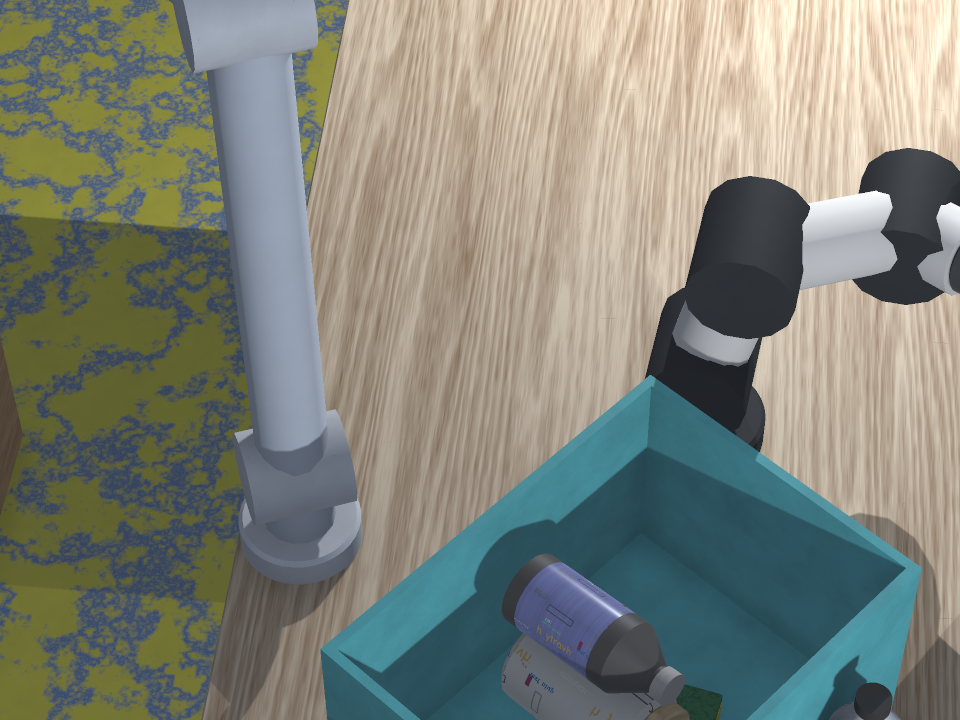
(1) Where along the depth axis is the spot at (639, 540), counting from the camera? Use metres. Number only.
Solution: 2.39
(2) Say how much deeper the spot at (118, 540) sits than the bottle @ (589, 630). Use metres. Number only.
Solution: 1.39
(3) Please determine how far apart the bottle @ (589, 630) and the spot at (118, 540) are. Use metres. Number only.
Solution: 1.51
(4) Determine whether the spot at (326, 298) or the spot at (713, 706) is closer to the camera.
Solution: spot at (713, 706)
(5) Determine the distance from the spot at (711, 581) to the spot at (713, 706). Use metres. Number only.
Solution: 0.16
